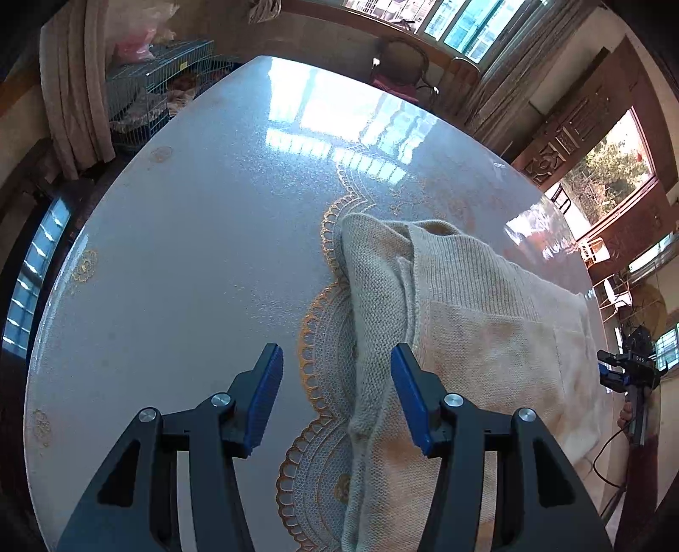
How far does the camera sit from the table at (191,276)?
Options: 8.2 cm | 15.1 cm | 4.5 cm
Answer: 15.1 cm
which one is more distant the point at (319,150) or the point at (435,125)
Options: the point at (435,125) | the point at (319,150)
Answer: the point at (435,125)
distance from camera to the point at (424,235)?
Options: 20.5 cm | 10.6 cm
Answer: 20.5 cm
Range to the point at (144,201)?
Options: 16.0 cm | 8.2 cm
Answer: 16.0 cm
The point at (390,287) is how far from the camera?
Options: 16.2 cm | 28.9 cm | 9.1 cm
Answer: 16.2 cm
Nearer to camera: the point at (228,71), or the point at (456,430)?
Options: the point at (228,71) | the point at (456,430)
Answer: the point at (456,430)
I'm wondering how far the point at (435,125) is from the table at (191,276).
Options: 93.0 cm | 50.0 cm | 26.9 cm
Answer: 50.0 cm
